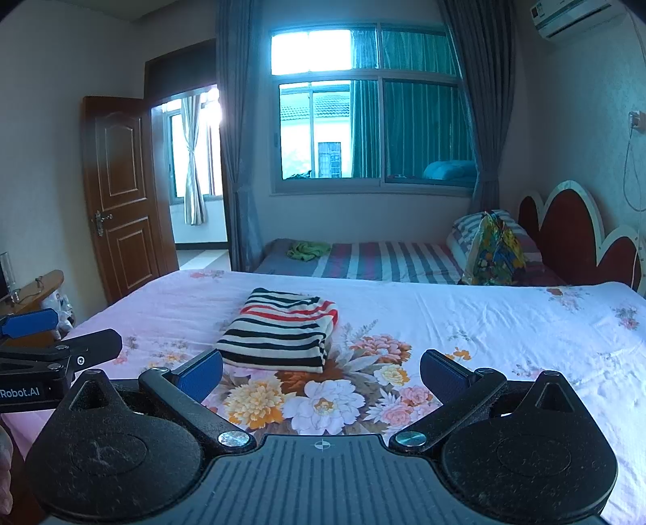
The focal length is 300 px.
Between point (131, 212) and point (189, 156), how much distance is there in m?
1.996

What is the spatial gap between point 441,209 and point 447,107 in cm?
86.8

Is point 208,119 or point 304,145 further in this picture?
point 208,119

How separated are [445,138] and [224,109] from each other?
1739 millimetres

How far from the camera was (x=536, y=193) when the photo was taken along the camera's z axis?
1718 mm

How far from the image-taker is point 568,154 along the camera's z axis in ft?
4.344

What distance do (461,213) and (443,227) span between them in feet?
0.619

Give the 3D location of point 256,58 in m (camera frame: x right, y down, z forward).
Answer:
(-0.521, -1.698, 1.804)

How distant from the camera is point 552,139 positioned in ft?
4.826

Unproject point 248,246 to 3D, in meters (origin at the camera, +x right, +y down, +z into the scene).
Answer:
(-0.593, -0.250, 2.260)

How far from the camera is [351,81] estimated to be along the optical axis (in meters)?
1.988

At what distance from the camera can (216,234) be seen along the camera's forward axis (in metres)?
3.833

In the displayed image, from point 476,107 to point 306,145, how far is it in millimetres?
1394

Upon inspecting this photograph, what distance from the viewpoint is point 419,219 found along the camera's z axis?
86.39 inches

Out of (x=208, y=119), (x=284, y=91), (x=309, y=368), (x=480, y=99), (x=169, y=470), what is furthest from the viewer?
(x=208, y=119)

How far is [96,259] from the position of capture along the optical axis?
1.776 metres

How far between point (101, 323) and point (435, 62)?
2.652 meters

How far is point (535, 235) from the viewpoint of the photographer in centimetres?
174.8

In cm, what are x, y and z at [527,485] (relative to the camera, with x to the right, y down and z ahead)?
(3.8, 3.9, 3.6)

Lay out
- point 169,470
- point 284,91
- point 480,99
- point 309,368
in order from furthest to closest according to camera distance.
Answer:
point 284,91 → point 480,99 → point 309,368 → point 169,470

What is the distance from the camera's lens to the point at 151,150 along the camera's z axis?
217.7 cm

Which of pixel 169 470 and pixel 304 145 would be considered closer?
pixel 169 470

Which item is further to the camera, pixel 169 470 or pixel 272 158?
pixel 272 158
